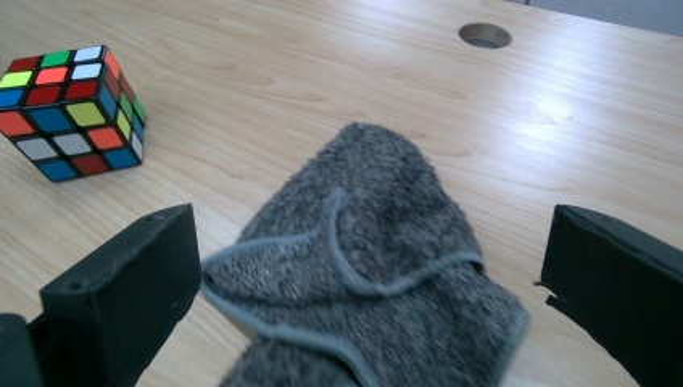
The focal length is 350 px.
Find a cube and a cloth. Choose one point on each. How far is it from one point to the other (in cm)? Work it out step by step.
Cube: at (71, 110), depth ≈ 19.3 cm
Cloth: at (371, 266), depth ≈ 15.0 cm
Gap across the image ≈ 18.0 cm
Depth gap = 19.3 - 15.0 = 4.3 cm
Distance = √(gap across the image² + depth gap²) = √(18.0² + 4.3²) = 18.5 cm
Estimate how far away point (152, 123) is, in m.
0.262
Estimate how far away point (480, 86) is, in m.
0.286
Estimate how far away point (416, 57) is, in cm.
31.3
